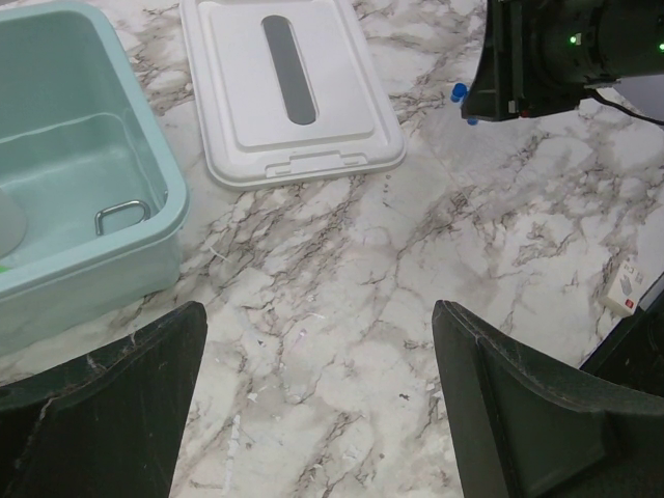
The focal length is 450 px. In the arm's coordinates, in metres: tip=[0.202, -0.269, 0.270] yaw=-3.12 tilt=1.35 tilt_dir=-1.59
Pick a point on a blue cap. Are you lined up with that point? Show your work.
Blue cap: at (460, 90)
Spot straight below the gripper: (282, 414)
Error right in the picture ≈ 0.155 m
Error up in the picture ≈ 0.295 m
Picture right, in the arm's axes = (cos(yaw), sin(yaw)) = (cos(-3.12), sin(-3.12)) = (-1.000, -0.022)
Picture up, in the arm's axes = (-sin(yaw), cos(yaw)) = (0.022, -1.000)
Move = error right × picture right + error up × picture up = 0.155 × (-1.000, -0.022) + 0.295 × (0.022, -1.000) = (-0.149, -0.298) m
New position = tip + move = (0.202, -0.269) + (-0.149, -0.298) = (0.053, -0.567) m
Length of the move = √((-0.149)² + (-0.298)²) = 0.333 m
Lined up (within 0.02 m)? 0.333 ≥ 0.02, so no
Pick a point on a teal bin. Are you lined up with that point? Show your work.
Teal bin: at (20, 87)
Spot straight below the gripper: (282, 414)
Error right in the picture ≈ -0.228 m
Error up in the picture ≈ 0.234 m
Picture right, in the arm's axes = (cos(yaw), sin(yaw)) = (cos(-3.12), sin(-3.12)) = (-1.000, -0.022)
Picture up, in the arm's axes = (-sin(yaw), cos(yaw)) = (0.022, -1.000)
Move = error right × picture right + error up × picture up = -0.228 × (-1.000, -0.022) + 0.234 × (0.022, -1.000) = (0.233, -0.229) m
New position = tip + move = (0.202, -0.269) + (0.233, -0.229) = (0.435, -0.498) m
Length of the move = √(0.233² + (-0.229)²) = 0.327 m
Lined up (within 0.02 m)? 0.327 ≥ 0.02, so no
